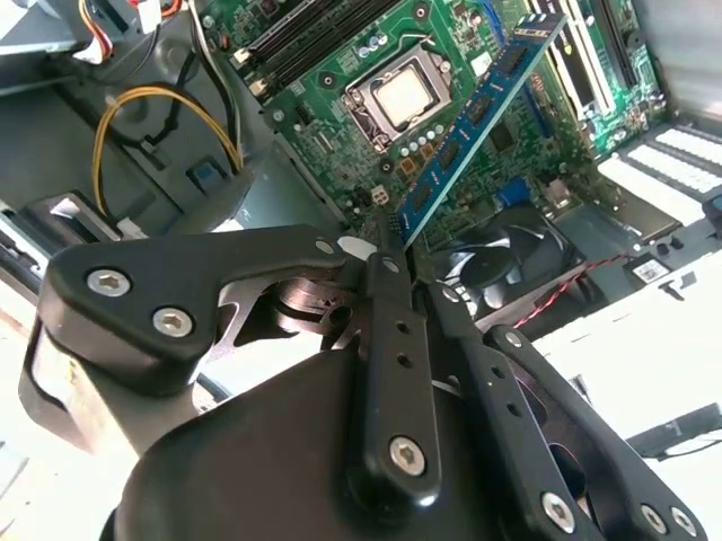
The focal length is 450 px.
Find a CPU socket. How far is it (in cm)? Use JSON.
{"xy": [399, 95], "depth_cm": 31.1}
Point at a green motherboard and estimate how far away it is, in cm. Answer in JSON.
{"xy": [539, 143], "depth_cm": 33.5}
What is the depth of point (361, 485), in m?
0.06
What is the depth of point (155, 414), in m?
0.07
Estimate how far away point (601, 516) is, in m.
0.08
